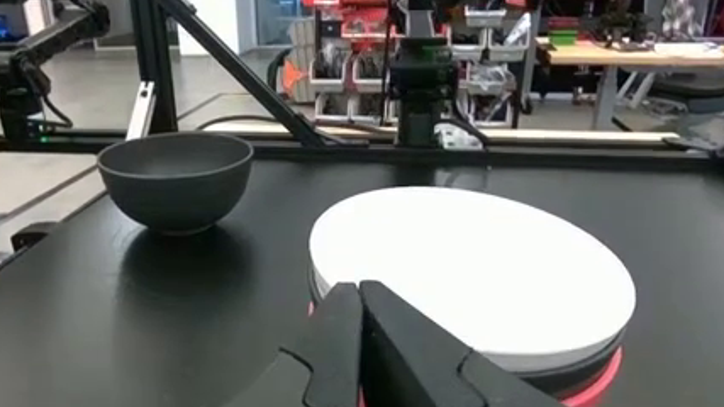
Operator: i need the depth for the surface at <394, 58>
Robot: 69.1 cm
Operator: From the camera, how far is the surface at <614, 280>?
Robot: 24.7 cm
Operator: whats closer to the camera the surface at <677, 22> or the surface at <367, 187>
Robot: the surface at <367, 187>
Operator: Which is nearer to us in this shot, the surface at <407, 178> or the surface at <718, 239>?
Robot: the surface at <718, 239>
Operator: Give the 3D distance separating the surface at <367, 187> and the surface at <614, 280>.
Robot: 39.8 cm
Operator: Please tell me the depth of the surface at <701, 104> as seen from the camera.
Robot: 297.6 cm
